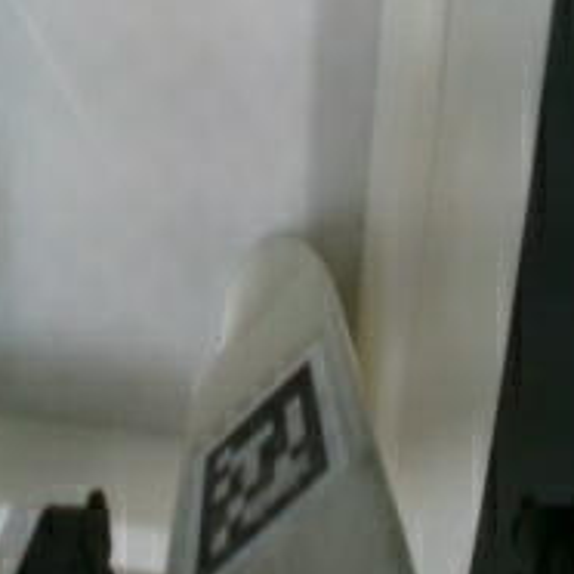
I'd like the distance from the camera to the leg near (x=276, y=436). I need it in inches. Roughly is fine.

3 in

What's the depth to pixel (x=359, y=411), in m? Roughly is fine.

0.07 m

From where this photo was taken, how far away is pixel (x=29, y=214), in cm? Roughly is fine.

12 cm

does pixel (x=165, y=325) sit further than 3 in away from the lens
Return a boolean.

true

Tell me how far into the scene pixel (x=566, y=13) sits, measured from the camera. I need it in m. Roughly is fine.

0.12 m

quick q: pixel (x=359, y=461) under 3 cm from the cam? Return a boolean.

false

